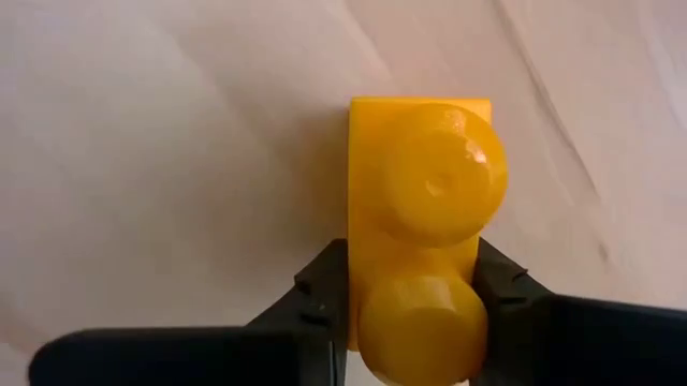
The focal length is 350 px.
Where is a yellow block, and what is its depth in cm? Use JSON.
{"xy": [422, 232], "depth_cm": 7.2}
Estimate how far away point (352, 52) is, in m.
0.107
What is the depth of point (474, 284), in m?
0.080
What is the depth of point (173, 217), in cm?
10.3
